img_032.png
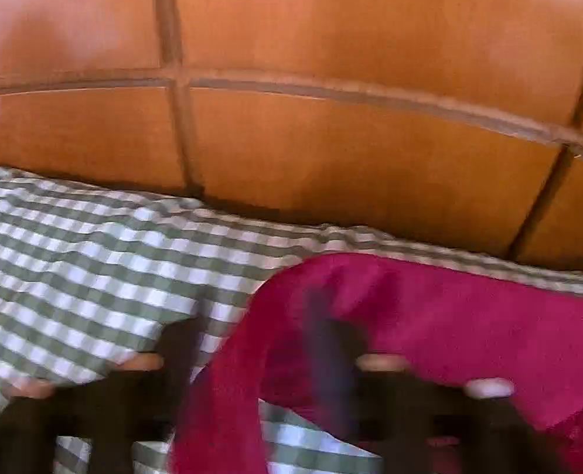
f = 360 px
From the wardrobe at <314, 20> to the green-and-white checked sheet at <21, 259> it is 14.4 inches.
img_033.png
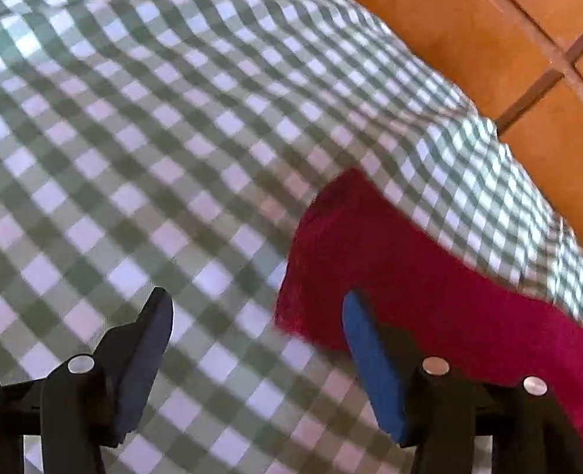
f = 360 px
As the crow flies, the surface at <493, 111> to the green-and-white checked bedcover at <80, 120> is 18.3 inches.
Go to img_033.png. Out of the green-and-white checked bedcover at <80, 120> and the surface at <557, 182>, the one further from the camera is the surface at <557, 182>.
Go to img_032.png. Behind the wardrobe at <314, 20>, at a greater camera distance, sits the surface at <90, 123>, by 3.7 inches.
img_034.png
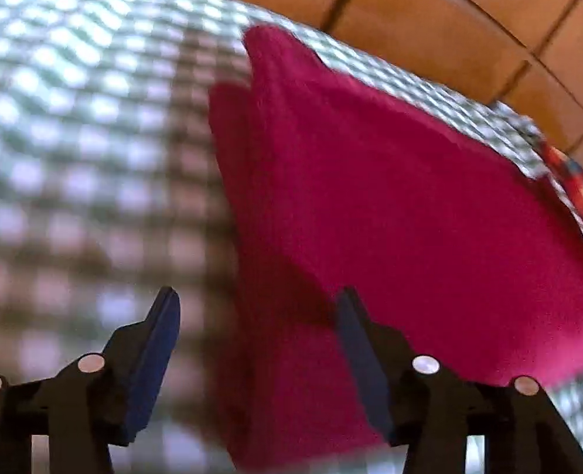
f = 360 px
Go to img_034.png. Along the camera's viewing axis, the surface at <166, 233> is 6.1 inches out.
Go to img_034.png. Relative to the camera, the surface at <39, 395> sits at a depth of 2.5 inches.
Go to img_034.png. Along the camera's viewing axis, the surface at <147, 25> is 9.2 inches out.
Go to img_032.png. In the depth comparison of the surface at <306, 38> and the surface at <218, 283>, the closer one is the surface at <306, 38>.
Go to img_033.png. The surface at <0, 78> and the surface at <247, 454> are 9.6 inches apart.
